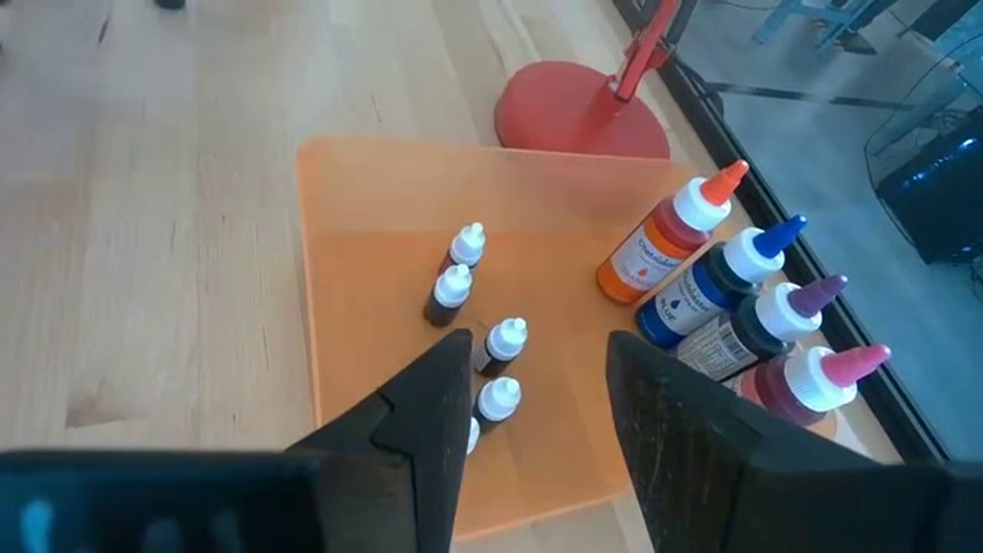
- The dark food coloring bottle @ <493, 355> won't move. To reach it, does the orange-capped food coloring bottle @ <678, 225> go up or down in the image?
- Down
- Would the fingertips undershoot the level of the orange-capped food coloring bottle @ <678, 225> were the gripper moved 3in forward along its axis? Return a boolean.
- True
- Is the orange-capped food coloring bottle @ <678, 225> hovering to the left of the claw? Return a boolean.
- False
